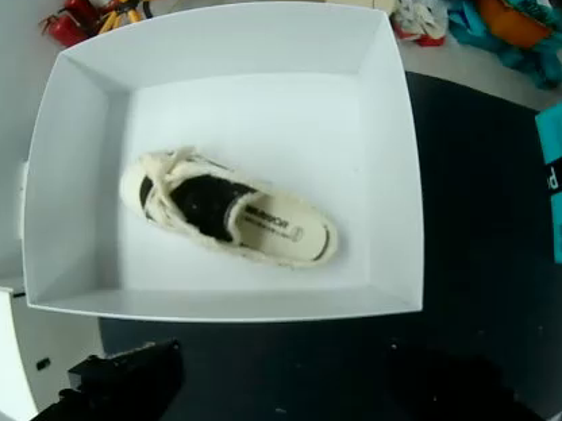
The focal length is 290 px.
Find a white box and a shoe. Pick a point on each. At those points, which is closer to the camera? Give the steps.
White box: at (285, 91), depth ≈ 33.9 cm
Shoe: at (199, 199), depth ≈ 28.0 cm
Comparison: 28.0 < 33.9
Closer to the camera: shoe
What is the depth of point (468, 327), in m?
0.349
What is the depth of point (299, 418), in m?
0.346
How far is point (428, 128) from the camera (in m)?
0.345
